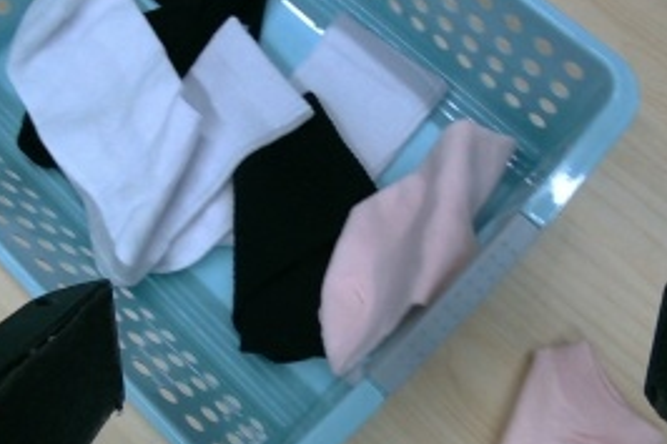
[INFO] measured depth of the black sock at (302, 181) (cm): 26.3
[INFO] the white cloth at (377, 94) longest visible dimension (cm): 7.0
[INFO] width across the white cloth at (377, 94) (cm): 4.9
[INFO] farther from lens, the white cloth at (377, 94) or the soft pink sock at (392, 279): white cloth
